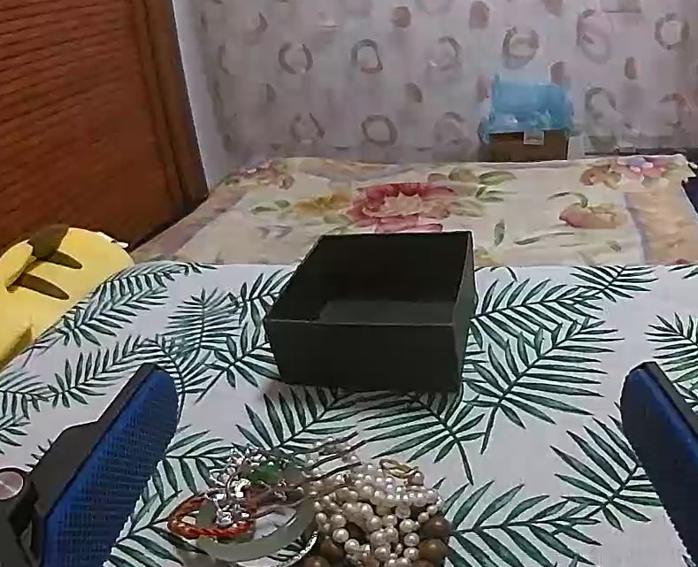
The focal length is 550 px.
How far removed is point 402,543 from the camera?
253mm

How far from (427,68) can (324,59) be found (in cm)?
44.4

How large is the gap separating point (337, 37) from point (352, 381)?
2.050 meters

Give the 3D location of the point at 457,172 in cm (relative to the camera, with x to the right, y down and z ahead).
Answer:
(30.1, -30.7, 147.0)

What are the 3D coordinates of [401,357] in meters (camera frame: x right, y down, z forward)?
(0.033, 0.047, 0.344)

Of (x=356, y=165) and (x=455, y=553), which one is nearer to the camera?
(x=455, y=553)

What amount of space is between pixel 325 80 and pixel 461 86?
57.9cm

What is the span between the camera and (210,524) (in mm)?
274

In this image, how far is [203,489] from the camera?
309 mm

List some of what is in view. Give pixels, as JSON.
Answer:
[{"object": "pearl necklace", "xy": [378, 516]}]

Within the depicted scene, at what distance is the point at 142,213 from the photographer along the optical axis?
139.5cm

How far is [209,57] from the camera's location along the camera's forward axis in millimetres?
2292

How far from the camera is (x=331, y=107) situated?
227.1cm

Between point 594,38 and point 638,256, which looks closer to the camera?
point 638,256

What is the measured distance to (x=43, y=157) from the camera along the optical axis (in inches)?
40.97

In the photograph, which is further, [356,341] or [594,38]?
[594,38]

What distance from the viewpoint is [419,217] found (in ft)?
4.207

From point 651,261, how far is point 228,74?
2.009 metres
